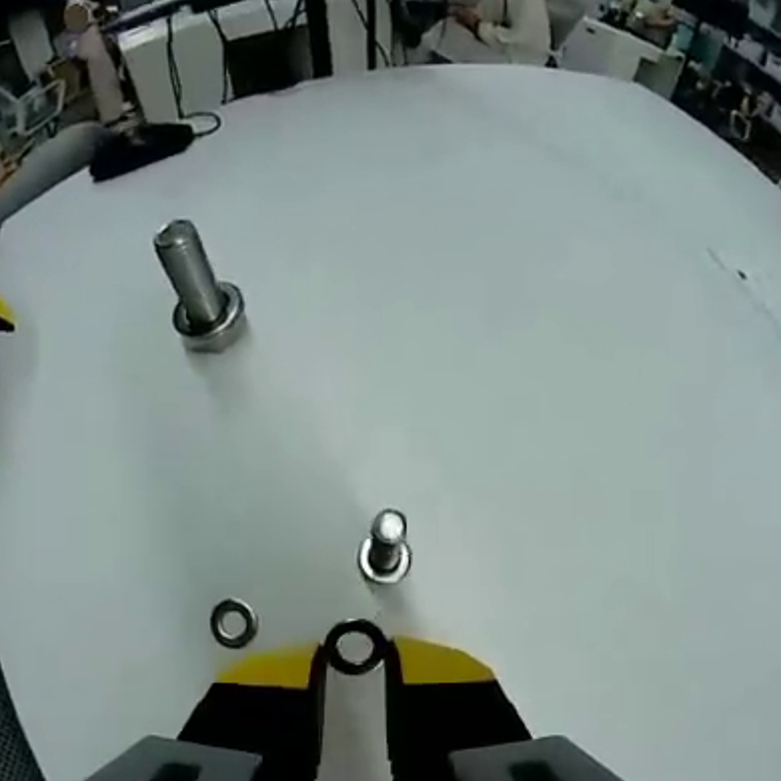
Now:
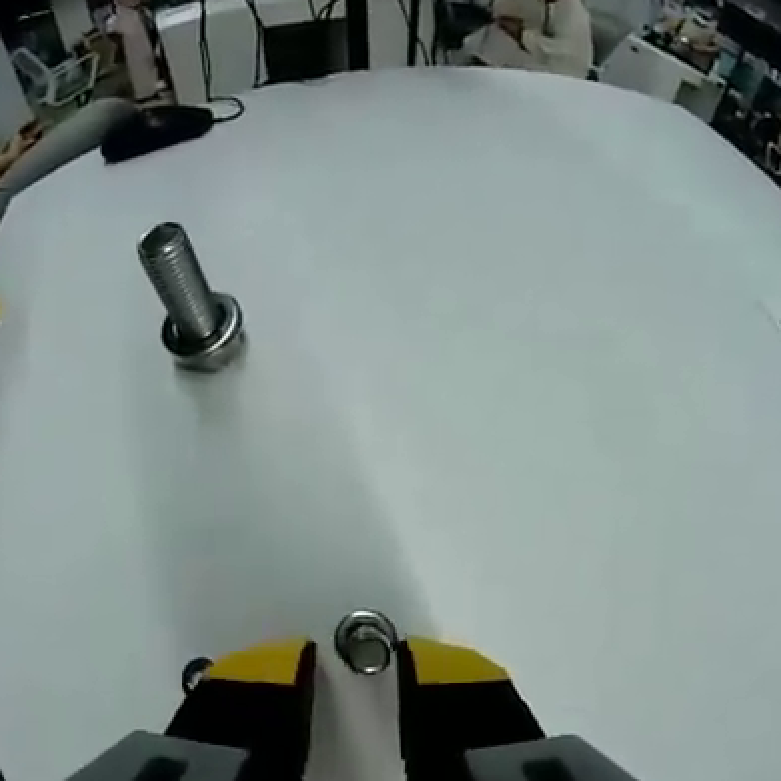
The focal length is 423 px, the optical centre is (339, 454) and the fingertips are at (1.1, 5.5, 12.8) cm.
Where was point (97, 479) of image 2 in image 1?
[119, 458]
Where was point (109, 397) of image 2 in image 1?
[125, 385]
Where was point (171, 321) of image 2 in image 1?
[181, 306]
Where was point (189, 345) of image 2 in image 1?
[197, 327]
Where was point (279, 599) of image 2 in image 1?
[291, 583]
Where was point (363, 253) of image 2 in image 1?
[344, 242]
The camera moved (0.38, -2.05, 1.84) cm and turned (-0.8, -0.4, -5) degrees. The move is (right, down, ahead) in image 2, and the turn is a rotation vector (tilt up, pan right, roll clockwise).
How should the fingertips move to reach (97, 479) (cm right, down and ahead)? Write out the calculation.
Same point in image 1: (119, 458)
Lens distortion: too large to triangulate
Depth by eye ≈ 16.6 cm
Right of the camera ≈ -10.8 cm
Down from the camera ≈ 1.1 cm
From the fingertips = (right, down, depth) − fingertips = (-10.8, 1.1, 16.6) − (1.1, 5.5, 12.8) = (-11.9, -4.4, 3.8) cm
Between the fingers? no
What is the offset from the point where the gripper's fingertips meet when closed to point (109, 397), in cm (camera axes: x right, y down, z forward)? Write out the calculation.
Same point in image 1: (125, 385)
Lens distortion: too large to triangulate
Depth by eye ≈ 18.2 cm
Right of the camera ≈ -11.2 cm
Down from the camera ≈ -2.8 cm
From the fingertips = (right, down, depth) − fingertips = (-11.2, -2.8, 18.2) − (1.1, 5.5, 12.8) = (-12.3, -8.3, 5.4) cm
Between the fingers? no
